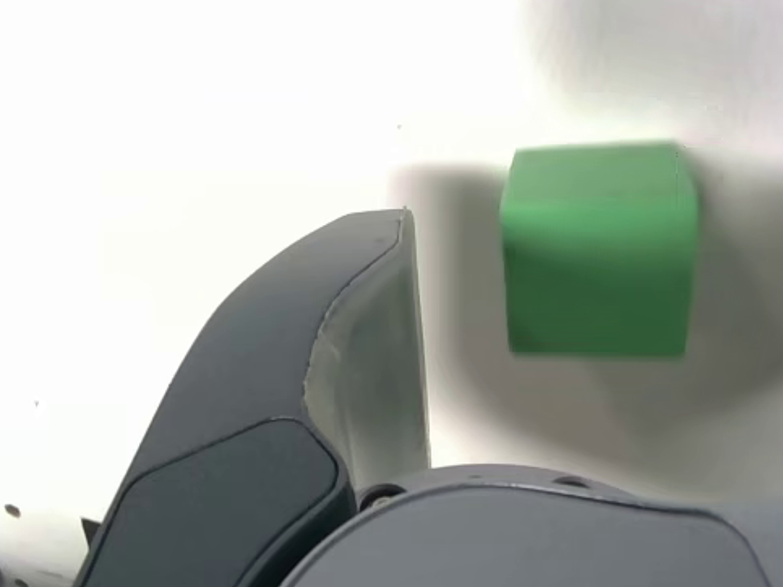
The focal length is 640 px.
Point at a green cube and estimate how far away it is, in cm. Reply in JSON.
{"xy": [600, 224], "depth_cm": 13.1}
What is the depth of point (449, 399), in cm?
21.5
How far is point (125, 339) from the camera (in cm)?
23.8
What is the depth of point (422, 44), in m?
0.161
